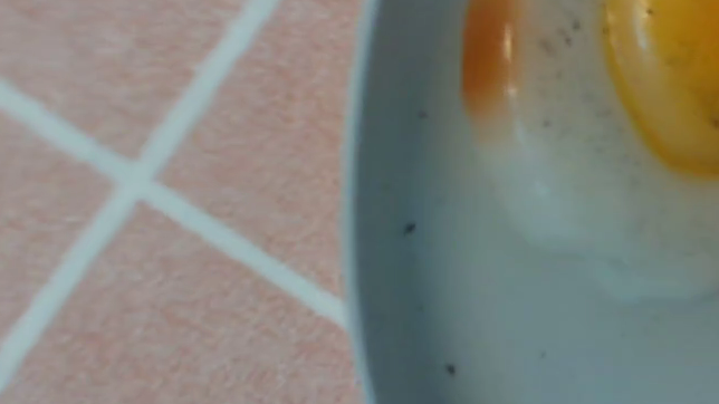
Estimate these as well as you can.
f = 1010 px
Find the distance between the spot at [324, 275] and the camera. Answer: Approx. 141 mm.
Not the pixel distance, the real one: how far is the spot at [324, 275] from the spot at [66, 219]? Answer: Approx. 33 mm.
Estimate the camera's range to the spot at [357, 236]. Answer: Approx. 172 mm.
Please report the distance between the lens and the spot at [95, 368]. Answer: Approx. 134 mm.
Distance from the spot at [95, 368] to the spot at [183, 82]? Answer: Approx. 38 mm.
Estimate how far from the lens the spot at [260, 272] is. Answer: Approx. 139 mm.
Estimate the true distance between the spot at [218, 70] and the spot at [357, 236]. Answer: Approx. 47 mm.
